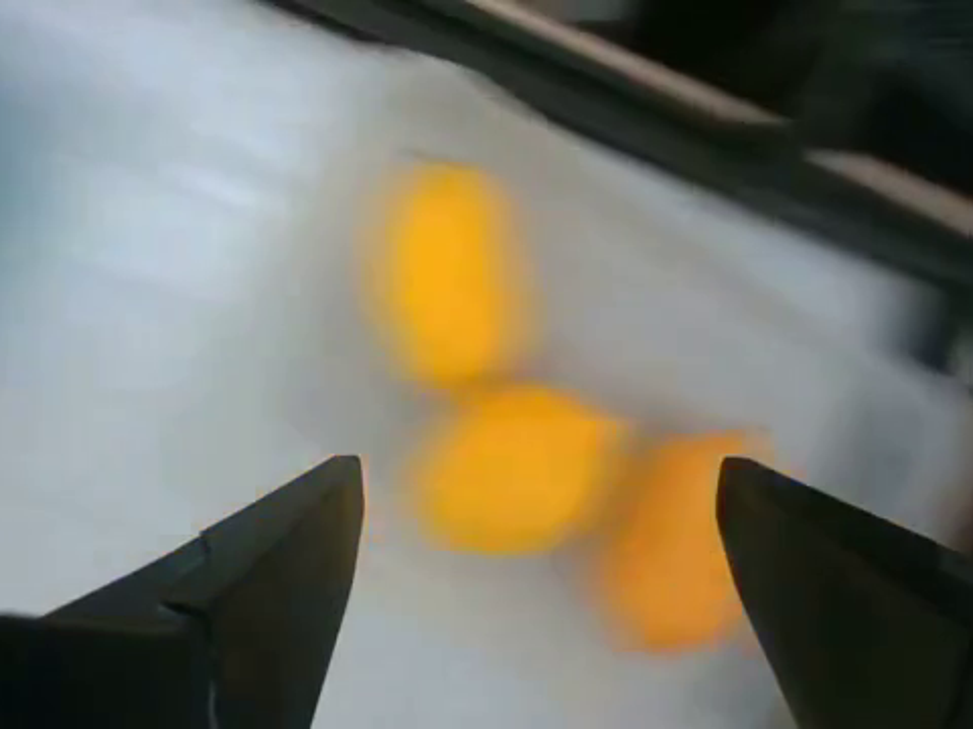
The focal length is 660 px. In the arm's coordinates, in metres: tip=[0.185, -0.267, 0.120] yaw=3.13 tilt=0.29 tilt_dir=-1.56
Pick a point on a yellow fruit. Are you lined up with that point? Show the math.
Yellow fruit: at (511, 472)
Going straight down, the gripper lands at: (520, 408)
Gap right in the image ≈ -0.003 m
Gap up in the image ≈ -0.020 m
Image right, in the arm's axes = (cos(yaw), sin(yaw)) = (cos(3.13), sin(3.13)) = (-1.000, 0.012)
Image up, in the arm's axes = (-sin(yaw), cos(yaw)) = (-0.012, -1.000)
Move = gap right × image right + gap up × image up = -0.003 × (-1.000, 0.012) + (-0.020) × (-0.012, -1.000) = (0.003, 0.020) m
Target = tip + move = (0.185, -0.267) + (0.003, 0.020) = (0.188, -0.247) m
Length of the move = √(0.003² + 0.020²) = 0.02022 m
Lined up (within 0.02 m)? 0.02022 ≥ 0.02, so no
